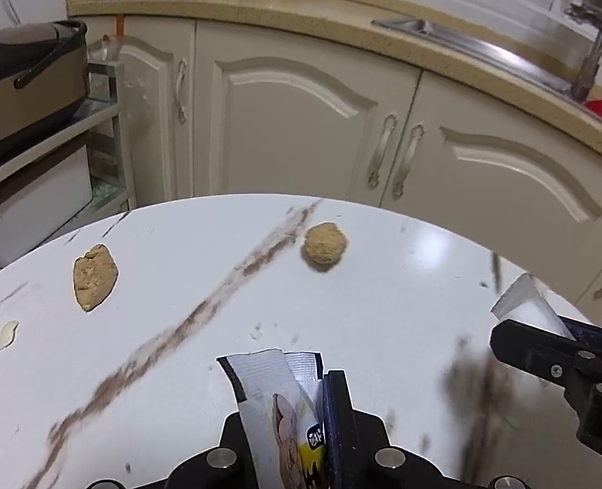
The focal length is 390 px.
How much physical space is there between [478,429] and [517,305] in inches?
2.71

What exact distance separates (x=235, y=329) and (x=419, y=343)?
96 mm

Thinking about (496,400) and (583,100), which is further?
(583,100)

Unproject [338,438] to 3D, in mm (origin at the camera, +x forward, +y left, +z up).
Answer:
(79, -8, -40)

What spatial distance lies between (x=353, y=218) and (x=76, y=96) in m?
0.615

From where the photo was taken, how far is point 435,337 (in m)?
0.213

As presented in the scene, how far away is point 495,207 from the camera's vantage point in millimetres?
565

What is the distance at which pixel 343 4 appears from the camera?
818 mm

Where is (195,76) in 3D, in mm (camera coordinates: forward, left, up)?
(667, 183, 300)

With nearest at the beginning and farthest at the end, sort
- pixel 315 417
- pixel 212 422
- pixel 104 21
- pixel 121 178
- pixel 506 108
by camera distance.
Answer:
pixel 315 417 < pixel 212 422 < pixel 506 108 < pixel 104 21 < pixel 121 178

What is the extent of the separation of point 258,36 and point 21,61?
371mm

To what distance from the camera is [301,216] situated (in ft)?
0.918

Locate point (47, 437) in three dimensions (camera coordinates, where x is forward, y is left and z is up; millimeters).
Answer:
(135, 108, -78)

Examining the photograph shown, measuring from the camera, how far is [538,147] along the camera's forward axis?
0.486 meters

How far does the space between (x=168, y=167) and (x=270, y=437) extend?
0.809 m

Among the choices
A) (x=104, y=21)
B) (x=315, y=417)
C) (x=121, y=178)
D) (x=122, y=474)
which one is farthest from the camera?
(x=121, y=178)

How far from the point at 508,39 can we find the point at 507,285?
0.898 metres

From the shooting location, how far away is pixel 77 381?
0.160 metres

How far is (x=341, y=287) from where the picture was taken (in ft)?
0.762

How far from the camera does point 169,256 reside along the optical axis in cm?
23.1

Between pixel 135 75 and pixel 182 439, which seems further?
pixel 135 75

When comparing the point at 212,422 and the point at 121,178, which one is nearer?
the point at 212,422

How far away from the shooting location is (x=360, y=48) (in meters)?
0.528
